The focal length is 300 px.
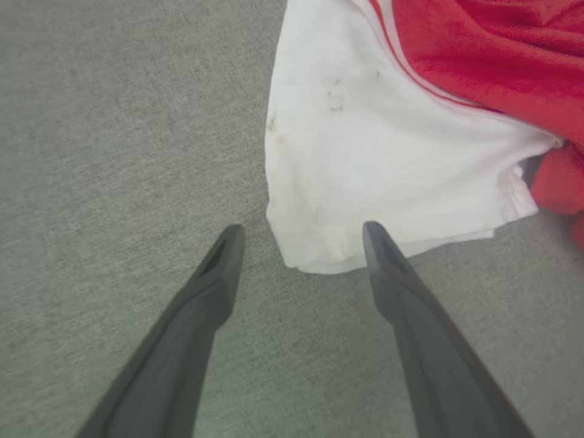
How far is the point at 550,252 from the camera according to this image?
13.6 centimetres

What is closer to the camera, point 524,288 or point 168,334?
point 168,334

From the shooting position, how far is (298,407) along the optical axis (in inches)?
4.97

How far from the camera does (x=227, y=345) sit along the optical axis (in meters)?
0.13

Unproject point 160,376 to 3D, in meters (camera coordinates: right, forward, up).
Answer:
(-0.026, 0.060, -0.031)

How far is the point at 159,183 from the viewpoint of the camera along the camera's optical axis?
5.47 inches

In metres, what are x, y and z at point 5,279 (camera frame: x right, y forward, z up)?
(-0.123, 0.133, -0.026)

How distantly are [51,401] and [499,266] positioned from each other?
204mm

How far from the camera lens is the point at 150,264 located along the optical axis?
13.2 centimetres

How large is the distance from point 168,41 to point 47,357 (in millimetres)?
157

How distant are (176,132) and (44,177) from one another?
63mm

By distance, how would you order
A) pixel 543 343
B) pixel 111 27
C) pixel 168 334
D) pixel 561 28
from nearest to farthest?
pixel 168 334 < pixel 561 28 < pixel 543 343 < pixel 111 27

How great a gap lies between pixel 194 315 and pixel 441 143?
0.423 feet

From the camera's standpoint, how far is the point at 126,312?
129 mm

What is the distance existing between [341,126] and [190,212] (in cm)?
8.1

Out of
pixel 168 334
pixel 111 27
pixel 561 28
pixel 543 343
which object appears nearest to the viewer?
pixel 168 334

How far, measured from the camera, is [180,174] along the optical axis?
0.14 meters

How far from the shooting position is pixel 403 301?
0.236 ft

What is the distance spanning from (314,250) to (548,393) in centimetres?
13.5

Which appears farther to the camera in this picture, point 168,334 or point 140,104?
point 140,104

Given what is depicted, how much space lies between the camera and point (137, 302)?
5.12 inches

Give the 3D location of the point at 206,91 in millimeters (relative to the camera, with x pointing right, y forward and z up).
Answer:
(-42, 148, 63)
